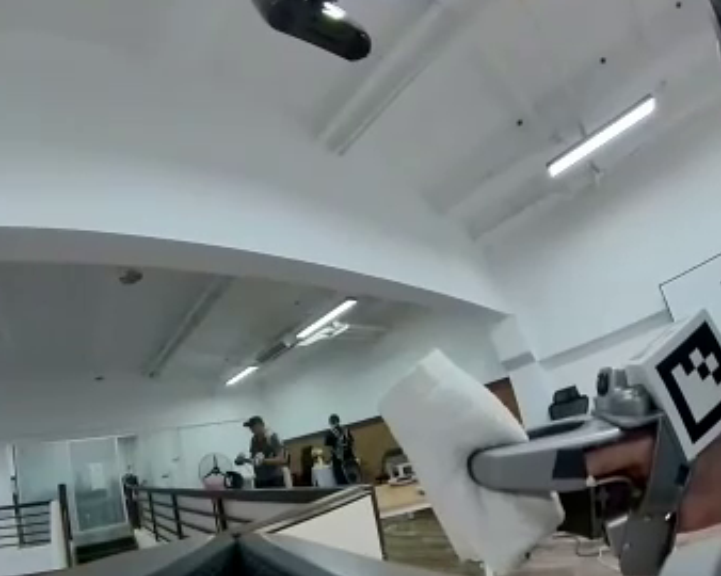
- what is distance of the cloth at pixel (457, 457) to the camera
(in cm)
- 22.3 cm.
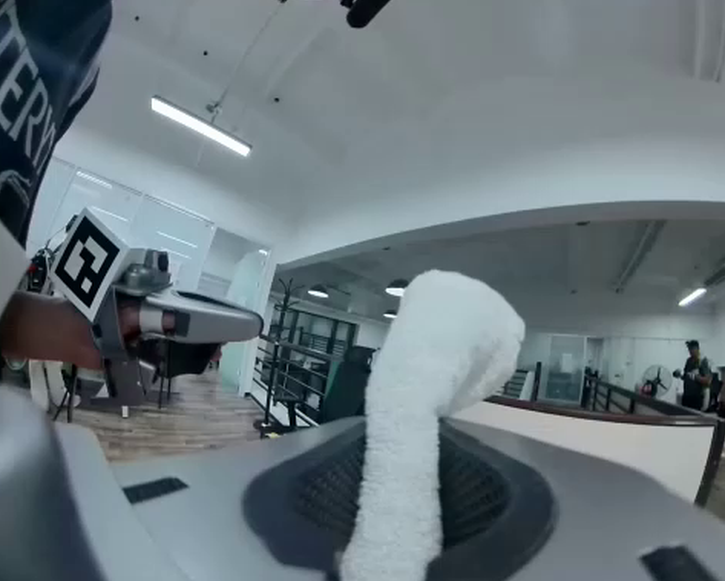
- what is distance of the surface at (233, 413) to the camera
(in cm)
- 246.2 cm.
